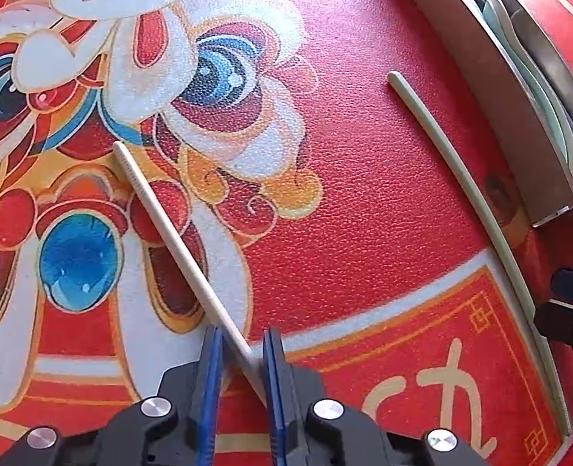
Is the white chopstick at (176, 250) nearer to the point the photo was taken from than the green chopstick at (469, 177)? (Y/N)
Y

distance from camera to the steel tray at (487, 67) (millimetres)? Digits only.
187

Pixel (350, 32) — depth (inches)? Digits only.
8.0

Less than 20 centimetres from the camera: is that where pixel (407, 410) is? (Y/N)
Y

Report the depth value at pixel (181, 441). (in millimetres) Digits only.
70

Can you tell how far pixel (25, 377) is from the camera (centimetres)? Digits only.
10.7

